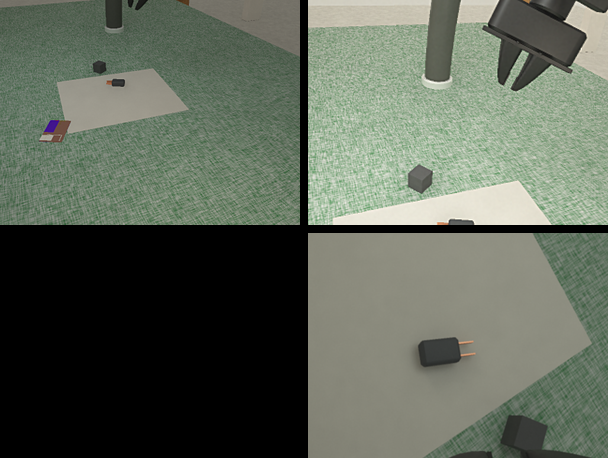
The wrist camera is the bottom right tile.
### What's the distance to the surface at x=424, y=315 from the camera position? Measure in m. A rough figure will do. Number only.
0.36

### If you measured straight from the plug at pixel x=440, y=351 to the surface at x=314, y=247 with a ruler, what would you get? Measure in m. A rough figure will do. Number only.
0.15

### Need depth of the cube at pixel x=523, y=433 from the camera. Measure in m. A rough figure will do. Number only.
0.34

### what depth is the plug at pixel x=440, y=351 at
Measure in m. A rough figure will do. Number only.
0.34

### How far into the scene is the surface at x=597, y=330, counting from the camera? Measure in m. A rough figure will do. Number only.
0.43

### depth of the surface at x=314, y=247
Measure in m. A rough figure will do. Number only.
0.34

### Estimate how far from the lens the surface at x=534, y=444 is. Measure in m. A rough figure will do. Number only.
0.34

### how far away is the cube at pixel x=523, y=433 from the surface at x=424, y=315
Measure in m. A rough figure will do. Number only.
0.15

